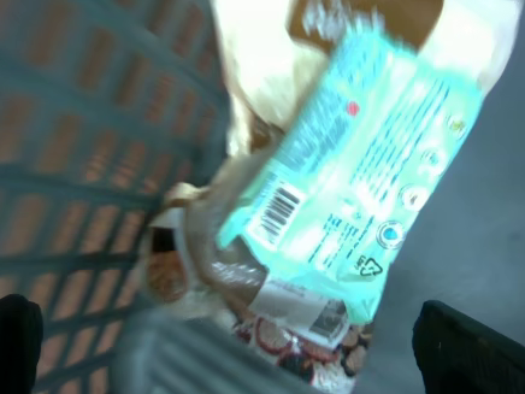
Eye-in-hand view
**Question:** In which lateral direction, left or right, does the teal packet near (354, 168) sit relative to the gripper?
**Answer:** I'm going with right.

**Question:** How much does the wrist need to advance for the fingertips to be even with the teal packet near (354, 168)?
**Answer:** The teal packet near (354, 168): 0.087 meters.

